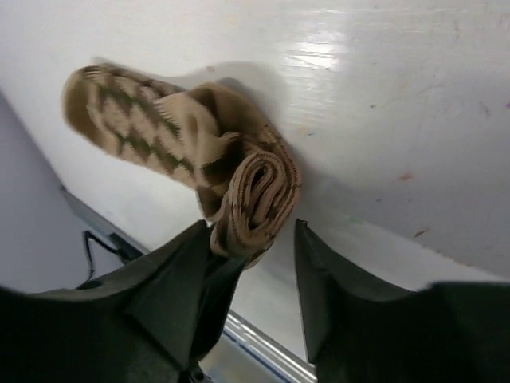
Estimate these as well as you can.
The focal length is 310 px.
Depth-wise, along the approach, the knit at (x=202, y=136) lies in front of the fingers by 35 mm.
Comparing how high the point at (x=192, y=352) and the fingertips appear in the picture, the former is lower.
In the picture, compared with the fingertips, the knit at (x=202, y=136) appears higher.
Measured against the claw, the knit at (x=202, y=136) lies left.
